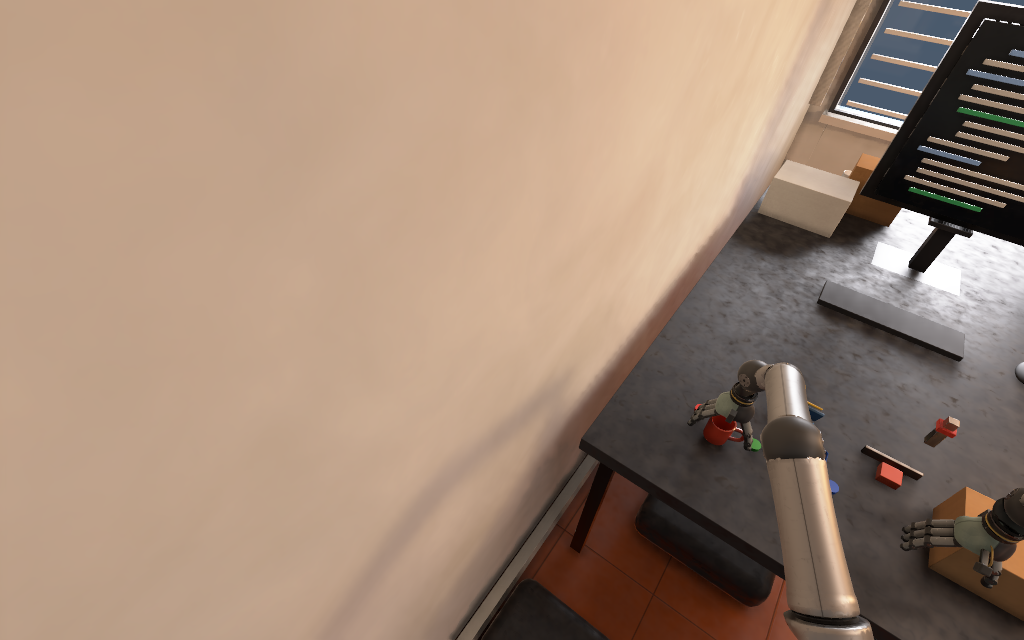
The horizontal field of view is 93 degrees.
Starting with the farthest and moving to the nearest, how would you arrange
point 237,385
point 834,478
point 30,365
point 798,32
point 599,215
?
point 798,32, point 834,478, point 599,215, point 237,385, point 30,365

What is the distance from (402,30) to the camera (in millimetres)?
377

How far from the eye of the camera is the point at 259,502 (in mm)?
492

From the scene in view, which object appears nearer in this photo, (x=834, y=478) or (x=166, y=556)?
(x=166, y=556)

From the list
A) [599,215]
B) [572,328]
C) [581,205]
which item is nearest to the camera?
[581,205]

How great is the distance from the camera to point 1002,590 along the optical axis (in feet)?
3.45

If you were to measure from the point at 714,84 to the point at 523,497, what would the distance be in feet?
4.08

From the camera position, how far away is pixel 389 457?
0.67 m

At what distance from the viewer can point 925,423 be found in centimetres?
144.2

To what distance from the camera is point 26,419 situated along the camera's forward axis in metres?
0.29

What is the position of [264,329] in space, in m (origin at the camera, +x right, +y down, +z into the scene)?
(-0.203, 0.008, 0.398)

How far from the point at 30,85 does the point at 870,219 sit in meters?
2.83

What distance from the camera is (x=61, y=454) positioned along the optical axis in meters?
0.31

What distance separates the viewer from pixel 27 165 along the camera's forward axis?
0.777ft

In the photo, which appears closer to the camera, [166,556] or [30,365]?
[30,365]

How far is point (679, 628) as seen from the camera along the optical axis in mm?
1695

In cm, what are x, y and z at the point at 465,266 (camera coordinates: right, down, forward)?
(-5.8, -6.7, 60.9)

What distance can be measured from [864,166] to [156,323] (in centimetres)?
272.3

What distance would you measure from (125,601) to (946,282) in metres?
2.64

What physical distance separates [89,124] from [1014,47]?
232.7cm

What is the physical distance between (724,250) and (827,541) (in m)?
1.50

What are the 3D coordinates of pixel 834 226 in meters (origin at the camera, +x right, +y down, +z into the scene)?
(1.409, -0.408, 2.120)

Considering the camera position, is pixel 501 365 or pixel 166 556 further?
pixel 501 365
